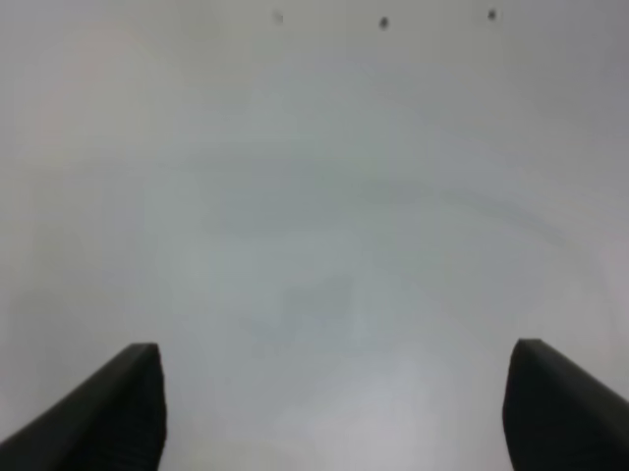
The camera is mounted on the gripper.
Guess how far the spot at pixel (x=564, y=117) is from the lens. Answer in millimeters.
238
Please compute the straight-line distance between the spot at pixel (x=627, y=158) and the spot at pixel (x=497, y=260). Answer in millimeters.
64
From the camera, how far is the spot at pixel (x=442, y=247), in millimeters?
248
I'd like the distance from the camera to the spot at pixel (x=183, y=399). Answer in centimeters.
26.1
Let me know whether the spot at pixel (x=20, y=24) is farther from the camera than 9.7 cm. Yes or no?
yes
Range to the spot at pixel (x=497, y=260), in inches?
9.8
